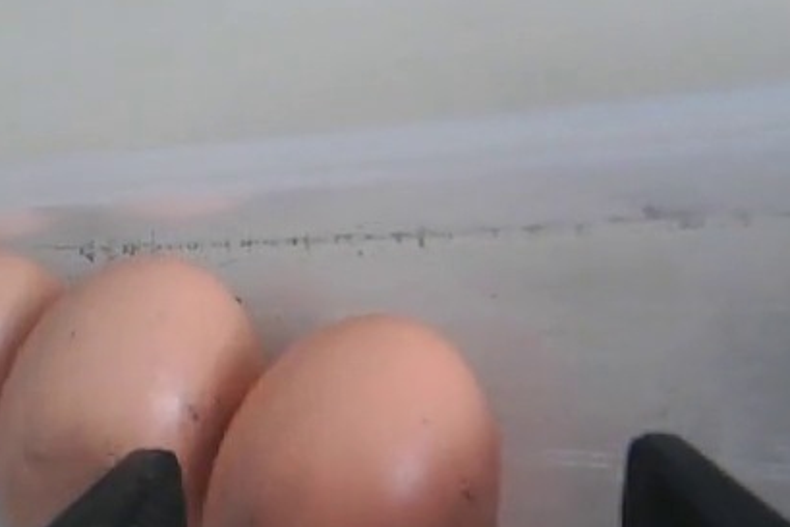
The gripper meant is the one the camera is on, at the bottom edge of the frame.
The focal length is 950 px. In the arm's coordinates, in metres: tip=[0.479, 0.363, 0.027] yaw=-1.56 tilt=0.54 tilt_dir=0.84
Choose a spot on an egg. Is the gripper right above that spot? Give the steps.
Egg: at (350, 508)
Going straight down, the gripper lands at: (400, 516)
Error right in the picture ≈ -0.006 m
Error up in the picture ≈ 0.001 m
Picture right, in the arm's axes = (cos(yaw), sin(yaw)) = (cos(-1.56), sin(-1.56)) = (0.011, -1.000)
Picture up, in the arm's axes = (-sin(yaw), cos(yaw)) = (1.000, 0.011)
Move = error right × picture right + error up × picture up = -0.006 × (0.011, -1.000) + 0.001 × (1.000, 0.011) = (0.001, 0.006) m
Goal = tip + move = (0.479, 0.363) + (0.001, 0.006) = (0.480, 0.369) m
Length of the move = √(0.001² + 0.006²) = 0.006 m
Lined up (within 0.02 m)? 0.006 < 0.02, so yes
